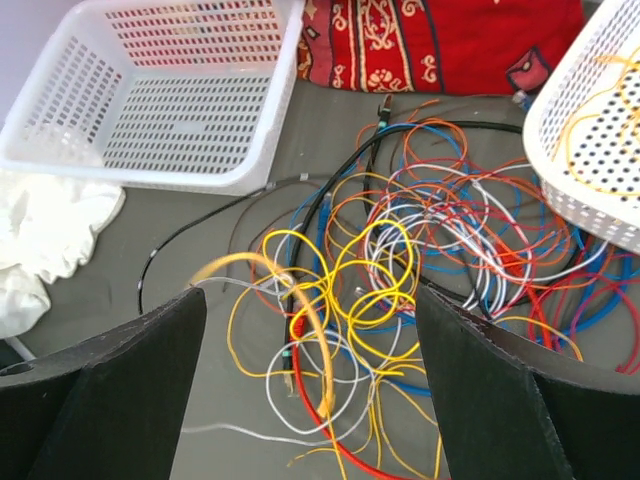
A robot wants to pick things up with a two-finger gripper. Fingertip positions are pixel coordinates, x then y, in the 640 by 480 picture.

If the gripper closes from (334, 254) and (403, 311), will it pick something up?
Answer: Yes

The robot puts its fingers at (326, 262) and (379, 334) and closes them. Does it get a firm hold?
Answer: Yes

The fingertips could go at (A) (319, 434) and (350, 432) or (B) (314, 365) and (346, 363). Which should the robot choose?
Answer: B

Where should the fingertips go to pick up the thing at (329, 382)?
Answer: [[315, 363], [344, 361]]

